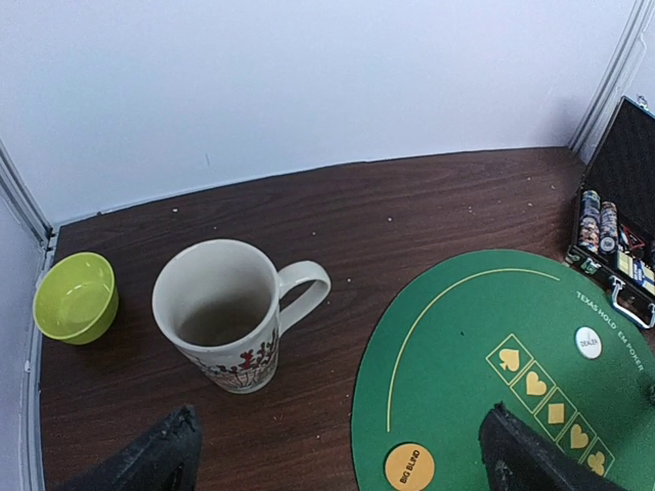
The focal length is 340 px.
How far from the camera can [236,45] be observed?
0.36 meters

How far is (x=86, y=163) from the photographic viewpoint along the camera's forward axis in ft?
1.28

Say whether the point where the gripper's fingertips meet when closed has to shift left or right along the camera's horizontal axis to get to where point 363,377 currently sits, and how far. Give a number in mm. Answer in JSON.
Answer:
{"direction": "right", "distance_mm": 26}

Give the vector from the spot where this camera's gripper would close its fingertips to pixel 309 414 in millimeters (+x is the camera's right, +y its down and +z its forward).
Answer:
(-28, 101, 215)

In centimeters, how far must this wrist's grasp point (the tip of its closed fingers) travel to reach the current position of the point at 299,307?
21.8

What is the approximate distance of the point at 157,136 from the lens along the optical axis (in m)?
0.41

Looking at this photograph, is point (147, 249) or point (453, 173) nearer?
point (147, 249)

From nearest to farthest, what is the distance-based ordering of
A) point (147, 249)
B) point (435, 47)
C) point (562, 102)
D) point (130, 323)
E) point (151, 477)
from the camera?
point (151, 477)
point (130, 323)
point (147, 249)
point (435, 47)
point (562, 102)

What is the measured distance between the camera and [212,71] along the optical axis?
0.37m

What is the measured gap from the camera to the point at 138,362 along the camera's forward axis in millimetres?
317

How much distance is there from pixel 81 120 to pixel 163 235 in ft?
0.65

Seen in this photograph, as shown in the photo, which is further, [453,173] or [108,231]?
[453,173]

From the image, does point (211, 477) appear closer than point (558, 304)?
Yes

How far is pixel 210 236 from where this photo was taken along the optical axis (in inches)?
17.04

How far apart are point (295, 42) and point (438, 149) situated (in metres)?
0.35

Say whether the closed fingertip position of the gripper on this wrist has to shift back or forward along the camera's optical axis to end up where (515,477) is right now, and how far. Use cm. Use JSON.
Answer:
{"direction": "back", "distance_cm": 2.1}

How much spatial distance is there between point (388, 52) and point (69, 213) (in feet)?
1.80

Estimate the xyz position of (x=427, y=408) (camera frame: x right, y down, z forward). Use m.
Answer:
(0.091, 0.155, 0.318)

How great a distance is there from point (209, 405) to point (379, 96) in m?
0.47

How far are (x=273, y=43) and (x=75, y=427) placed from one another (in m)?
0.50

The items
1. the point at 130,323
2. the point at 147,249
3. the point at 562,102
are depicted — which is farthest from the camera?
the point at 562,102

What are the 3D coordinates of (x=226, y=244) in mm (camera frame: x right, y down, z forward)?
(-85, -8, 256)

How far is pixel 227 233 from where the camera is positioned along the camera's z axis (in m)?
0.44

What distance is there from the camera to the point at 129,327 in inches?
13.36

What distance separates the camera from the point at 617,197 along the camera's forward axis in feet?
1.73

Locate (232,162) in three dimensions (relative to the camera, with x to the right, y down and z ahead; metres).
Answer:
(-0.158, -0.141, 0.491)

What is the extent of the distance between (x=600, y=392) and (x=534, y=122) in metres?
0.57
